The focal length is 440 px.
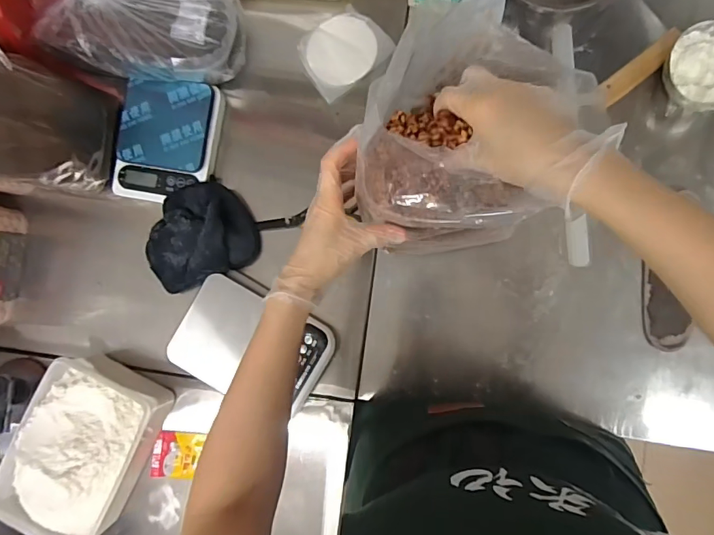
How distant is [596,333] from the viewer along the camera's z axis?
0.58 meters

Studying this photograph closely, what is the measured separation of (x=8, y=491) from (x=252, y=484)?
437 mm

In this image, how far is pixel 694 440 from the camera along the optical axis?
527 millimetres

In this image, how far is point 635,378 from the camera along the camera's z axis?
0.57 meters

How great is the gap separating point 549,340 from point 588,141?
1.210 feet

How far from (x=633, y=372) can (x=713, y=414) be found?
11.2 cm

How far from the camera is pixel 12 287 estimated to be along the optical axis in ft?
2.23

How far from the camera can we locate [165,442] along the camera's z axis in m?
0.65

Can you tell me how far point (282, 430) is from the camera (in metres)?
0.42

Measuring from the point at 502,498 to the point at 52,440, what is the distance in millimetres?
555

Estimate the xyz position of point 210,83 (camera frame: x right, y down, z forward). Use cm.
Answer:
(-20.1, -25.5, 63.0)

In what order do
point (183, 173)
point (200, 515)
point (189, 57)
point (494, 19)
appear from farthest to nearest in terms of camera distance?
point (183, 173)
point (189, 57)
point (494, 19)
point (200, 515)

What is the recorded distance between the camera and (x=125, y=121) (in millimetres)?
640

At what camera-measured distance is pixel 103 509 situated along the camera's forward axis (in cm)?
57.5

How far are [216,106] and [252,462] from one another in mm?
482

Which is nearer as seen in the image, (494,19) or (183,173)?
(494,19)

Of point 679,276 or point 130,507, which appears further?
point 130,507

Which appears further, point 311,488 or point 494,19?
point 311,488

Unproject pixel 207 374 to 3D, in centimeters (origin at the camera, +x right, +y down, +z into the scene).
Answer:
(-19.9, 14.5, 61.1)

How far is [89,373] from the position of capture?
0.61 m

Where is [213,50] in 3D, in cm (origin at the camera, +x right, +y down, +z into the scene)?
(-18.4, -28.2, 59.0)

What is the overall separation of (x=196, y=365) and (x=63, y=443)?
175 millimetres

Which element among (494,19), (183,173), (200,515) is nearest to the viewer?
(200,515)
